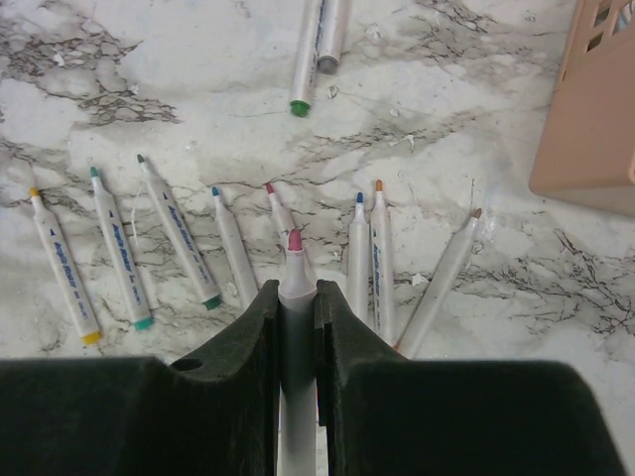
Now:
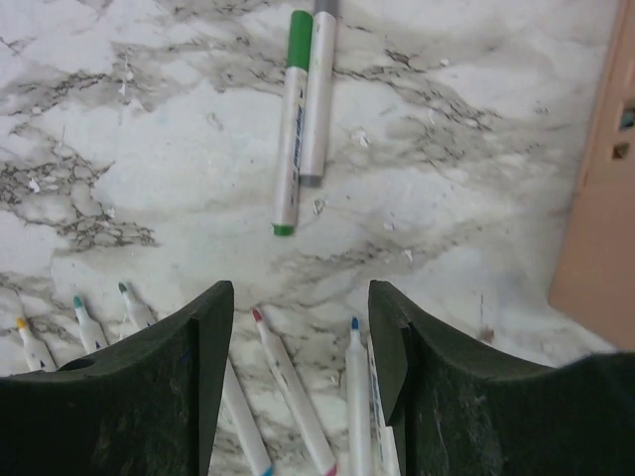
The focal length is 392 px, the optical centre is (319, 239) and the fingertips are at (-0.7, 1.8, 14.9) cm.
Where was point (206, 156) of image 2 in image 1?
[232, 40]
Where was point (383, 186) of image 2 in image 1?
[392, 77]
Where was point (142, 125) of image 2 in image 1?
[173, 7]
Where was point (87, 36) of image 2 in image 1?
out of view
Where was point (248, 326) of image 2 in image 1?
[259, 202]
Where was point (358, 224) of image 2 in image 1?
[367, 110]
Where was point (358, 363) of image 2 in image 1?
[361, 233]
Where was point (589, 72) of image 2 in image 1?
out of view
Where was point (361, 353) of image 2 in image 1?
[364, 226]
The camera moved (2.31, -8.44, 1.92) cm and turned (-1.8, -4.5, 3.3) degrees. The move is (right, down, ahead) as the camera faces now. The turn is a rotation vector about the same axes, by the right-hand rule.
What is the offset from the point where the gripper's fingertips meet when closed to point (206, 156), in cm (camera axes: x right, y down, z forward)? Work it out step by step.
Match in image 1: (232, 40)
Lens distortion: small
Without the rotation = (232, 40) rotated by (1.8, 4.5, -3.3) degrees = (251, 32)
Disparity in y = 32 − 156 = -124 px
Pixels from centre = 32 − 239 = -207 px
Depth = (focal length × move down − pixels from centre × move ahead) ÷ disparity = (392 × (-8.44) − (-207) × 1.92) ÷ (-124) = (-3308.48 − (-397.44)) ÷ (-124) = -2911.04 ÷ (-124) = 23.5 cm
Right of the camera = (x − centre x) × depth ÷ focal length = (206 − 319) × 23.5 ÷ 392 = -6.8 cm
Down from the camera = (y − centre y) × depth ÷ focal length = (156 − 239) × 23.5 ÷ 392 = -5.0 cm
Offset = (right, down, depth) − fingertips = (-6.8, -5.0, 23.5) − (-0.7, 1.8, 14.9) = (-6.1, -6.8, 8.6) cm
Between the fingers? no
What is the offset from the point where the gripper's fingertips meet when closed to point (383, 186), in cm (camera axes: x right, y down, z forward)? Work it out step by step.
Match in image 1: (392, 77)
Lens distortion: small
Without the rotation = (392, 77) rotated by (1.8, 4.5, -3.3) degrees = (415, 54)
Disparity in y = 54 − 186 = -132 px
Pixels from centre = 54 − 239 = -185 px
Depth = (focal length × move down − pixels from centre × move ahead) ÷ disparity = (392 × (-8.44) − (-185) × 1.92) ÷ (-132) = (-3308.48 − (-355.2)) ÷ (-132) = -2953.28 ÷ (-132) = 22.4 cm
Right of the camera = (x − centre x) × depth ÷ focal length = (383 − 319) × 22.4 ÷ 392 = 3.7 cm
Down from the camera = (y − centre y) × depth ÷ focal length = (186 − 239) × 22.4 ÷ 392 = -3.0 cm
Offset = (right, down, depth) − fingertips = (3.7, -3.0, 22.4) − (-0.7, 1.8, 14.9) = (4.4, -4.8, 7.5) cm
Between the fingers? no
